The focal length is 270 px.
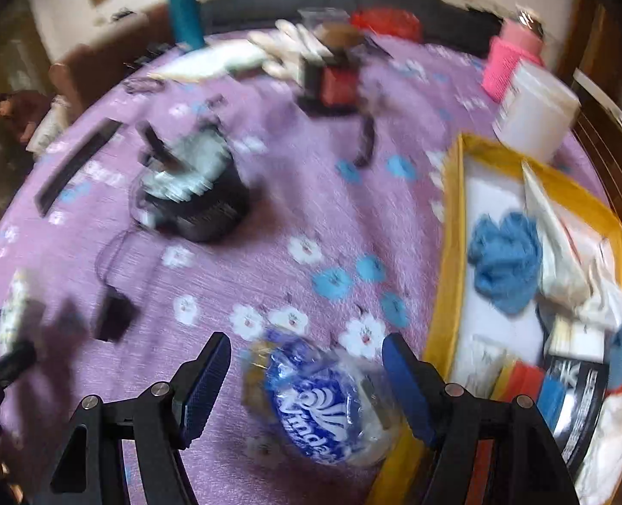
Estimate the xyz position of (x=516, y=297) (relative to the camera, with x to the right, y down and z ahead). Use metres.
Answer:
(0.122, 0.025, 0.120)

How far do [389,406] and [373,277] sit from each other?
74mm

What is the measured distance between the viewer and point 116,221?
0.594 feet

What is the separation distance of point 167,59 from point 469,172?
0.628 m

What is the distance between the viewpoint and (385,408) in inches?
3.94

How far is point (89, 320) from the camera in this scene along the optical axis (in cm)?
13.8

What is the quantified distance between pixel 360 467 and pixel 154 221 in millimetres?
196

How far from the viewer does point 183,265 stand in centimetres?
15.9

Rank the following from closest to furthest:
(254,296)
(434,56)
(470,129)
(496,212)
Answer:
(254,296)
(496,212)
(470,129)
(434,56)

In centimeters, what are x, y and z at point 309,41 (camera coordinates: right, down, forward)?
(0.0, -28.3, 26.9)

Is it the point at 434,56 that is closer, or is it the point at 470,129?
the point at 470,129

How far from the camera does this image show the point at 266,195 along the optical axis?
0.184 meters

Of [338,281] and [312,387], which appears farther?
[338,281]

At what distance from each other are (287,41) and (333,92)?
0.159 metres

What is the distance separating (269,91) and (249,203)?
0.547 feet

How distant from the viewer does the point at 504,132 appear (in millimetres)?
218

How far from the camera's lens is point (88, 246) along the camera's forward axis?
0.558 ft

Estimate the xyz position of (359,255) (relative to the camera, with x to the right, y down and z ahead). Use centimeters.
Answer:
(2.9, 0.2, 15.8)

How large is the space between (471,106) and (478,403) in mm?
358

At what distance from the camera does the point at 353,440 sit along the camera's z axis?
0.088 m

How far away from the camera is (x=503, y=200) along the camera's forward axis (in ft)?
0.589

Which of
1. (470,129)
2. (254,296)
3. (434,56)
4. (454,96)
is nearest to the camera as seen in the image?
(254,296)

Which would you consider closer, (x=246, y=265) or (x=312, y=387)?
(x=312, y=387)
